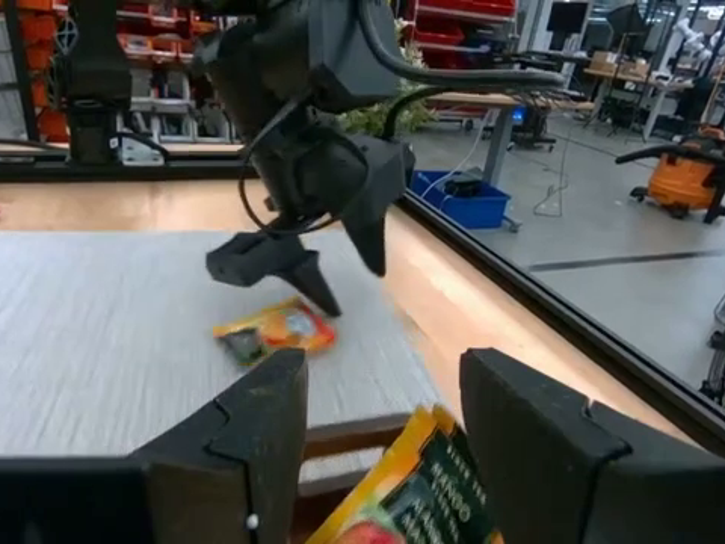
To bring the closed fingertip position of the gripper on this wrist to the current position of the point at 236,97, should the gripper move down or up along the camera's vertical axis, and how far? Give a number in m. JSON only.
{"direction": "up", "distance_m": 0.122}

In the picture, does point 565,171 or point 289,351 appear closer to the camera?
point 289,351

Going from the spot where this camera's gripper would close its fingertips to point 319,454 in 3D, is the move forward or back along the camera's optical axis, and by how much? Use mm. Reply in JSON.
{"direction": "forward", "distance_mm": 151}

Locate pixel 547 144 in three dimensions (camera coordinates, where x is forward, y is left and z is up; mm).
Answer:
(4821, -1778, 1230)

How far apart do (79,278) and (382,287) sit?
0.828ft

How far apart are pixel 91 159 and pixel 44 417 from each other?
421mm

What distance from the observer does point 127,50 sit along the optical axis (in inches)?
73.77

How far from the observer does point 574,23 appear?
4548 mm

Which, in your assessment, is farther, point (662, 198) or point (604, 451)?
point (662, 198)

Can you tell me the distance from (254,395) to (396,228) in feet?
1.638

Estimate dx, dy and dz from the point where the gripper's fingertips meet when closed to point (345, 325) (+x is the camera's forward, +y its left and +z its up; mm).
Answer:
(265, 19, -22)

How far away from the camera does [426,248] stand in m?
0.528

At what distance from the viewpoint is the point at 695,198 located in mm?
3551

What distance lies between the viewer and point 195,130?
2079 millimetres

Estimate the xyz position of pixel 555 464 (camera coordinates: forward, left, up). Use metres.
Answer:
(0.070, -0.027, -0.027)

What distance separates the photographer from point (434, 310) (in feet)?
1.350

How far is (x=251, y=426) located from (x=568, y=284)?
248.5cm

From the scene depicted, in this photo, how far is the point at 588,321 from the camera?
0.389 meters

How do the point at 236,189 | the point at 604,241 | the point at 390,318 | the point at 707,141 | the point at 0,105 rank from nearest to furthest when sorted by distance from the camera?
1. the point at 390,318
2. the point at 236,189
3. the point at 0,105
4. the point at 604,241
5. the point at 707,141

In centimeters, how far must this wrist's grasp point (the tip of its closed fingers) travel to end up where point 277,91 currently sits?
20.8

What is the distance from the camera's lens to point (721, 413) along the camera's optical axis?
1.010 ft

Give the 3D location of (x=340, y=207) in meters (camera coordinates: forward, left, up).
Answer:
(0.304, 0.014, 0.040)

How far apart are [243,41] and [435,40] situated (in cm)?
398.4

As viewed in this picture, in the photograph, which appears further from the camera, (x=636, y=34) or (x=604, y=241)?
(x=636, y=34)

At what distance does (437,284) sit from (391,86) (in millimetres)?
216

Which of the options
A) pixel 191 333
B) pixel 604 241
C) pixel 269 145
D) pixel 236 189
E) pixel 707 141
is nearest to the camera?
pixel 269 145

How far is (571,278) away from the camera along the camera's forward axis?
2.407 metres
